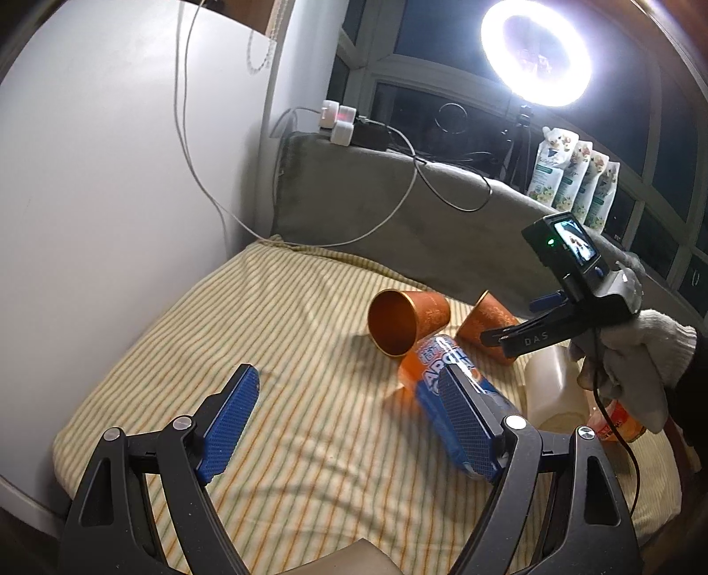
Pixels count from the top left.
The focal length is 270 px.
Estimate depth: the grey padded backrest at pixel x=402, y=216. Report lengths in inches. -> 17.3
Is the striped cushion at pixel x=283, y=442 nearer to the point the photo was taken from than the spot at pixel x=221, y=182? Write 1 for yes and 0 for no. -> 1
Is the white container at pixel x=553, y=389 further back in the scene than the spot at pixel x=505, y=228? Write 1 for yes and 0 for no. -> 0
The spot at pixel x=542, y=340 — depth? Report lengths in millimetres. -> 185
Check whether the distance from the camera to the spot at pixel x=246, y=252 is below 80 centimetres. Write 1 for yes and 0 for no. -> 1
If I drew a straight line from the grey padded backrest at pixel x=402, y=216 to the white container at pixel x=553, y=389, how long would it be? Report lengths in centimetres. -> 34.8
